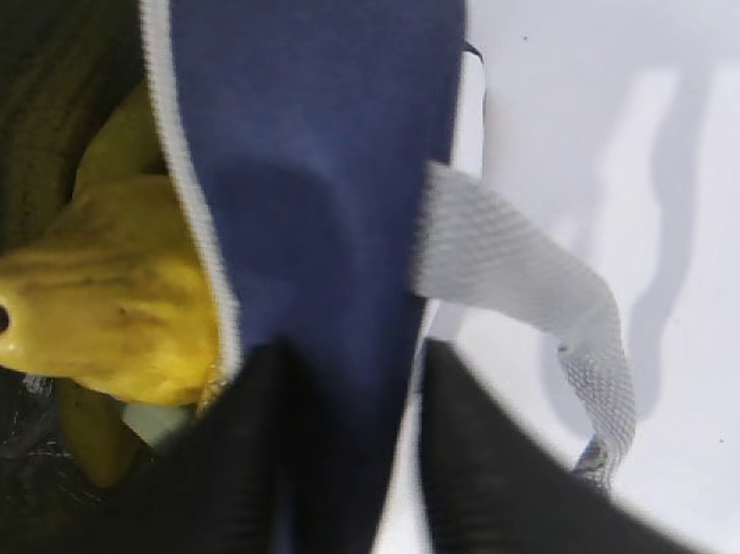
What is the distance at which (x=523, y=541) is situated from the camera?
6.4 cm

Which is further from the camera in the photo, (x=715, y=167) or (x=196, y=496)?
(x=715, y=167)

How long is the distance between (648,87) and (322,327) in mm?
177

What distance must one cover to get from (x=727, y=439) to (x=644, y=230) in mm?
73

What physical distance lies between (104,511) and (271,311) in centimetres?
5.0

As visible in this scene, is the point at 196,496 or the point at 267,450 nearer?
the point at 196,496

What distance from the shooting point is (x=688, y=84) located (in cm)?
22.5

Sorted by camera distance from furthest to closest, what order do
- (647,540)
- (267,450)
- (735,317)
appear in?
(735,317), (267,450), (647,540)

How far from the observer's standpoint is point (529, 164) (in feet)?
0.80

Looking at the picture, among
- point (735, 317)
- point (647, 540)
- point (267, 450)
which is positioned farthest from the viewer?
point (735, 317)

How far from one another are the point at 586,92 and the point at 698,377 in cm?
10.7

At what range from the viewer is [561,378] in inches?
9.42

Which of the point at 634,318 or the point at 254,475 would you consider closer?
the point at 254,475

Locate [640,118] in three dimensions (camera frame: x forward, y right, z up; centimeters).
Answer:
(23.0, 9.6, 5.6)

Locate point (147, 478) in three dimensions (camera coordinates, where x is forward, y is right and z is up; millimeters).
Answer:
(77, -26, -24)

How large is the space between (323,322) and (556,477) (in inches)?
1.82

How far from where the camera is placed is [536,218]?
9.55 inches

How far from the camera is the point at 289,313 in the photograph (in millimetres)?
113

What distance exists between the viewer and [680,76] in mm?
226

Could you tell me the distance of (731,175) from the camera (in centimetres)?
21.9

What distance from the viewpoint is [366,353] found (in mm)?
108

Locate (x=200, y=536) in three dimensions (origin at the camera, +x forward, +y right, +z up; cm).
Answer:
(6.5, -1.7, -2.6)

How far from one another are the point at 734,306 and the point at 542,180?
0.249 ft
